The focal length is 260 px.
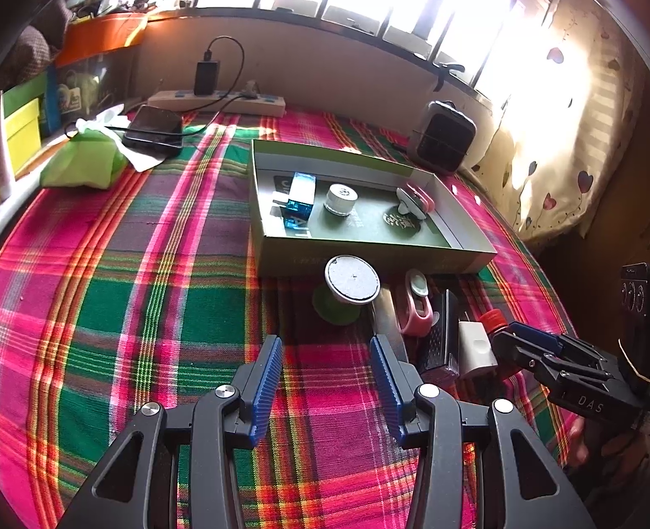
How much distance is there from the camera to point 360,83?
480mm

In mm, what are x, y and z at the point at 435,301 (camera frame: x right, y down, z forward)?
(82, 27, 179)

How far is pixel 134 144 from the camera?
7.75 inches

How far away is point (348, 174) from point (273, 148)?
0.306ft

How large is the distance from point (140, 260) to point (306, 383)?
0.446 ft

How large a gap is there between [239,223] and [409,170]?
0.227 m

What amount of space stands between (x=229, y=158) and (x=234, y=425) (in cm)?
26.0

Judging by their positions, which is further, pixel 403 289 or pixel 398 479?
pixel 403 289

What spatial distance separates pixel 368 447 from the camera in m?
0.112

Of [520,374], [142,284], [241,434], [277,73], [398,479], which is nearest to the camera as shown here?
[241,434]

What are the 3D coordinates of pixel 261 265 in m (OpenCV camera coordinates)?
(-0.039, 0.001, 0.156)

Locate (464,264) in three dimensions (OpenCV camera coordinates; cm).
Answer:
(13.8, -0.1, 22.8)

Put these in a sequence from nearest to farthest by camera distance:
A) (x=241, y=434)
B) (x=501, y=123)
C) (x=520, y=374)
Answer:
(x=241, y=434)
(x=520, y=374)
(x=501, y=123)

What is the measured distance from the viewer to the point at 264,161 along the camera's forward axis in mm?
248

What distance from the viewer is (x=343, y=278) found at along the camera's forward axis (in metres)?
0.146

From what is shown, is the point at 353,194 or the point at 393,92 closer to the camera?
the point at 353,194

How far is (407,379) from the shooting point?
81 millimetres

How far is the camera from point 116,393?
0.088 m

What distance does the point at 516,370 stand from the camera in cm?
15.2

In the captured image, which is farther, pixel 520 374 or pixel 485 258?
pixel 485 258

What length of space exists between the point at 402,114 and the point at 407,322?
576 millimetres

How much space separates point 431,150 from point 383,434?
46.3cm

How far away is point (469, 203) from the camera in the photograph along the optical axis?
41.4 centimetres
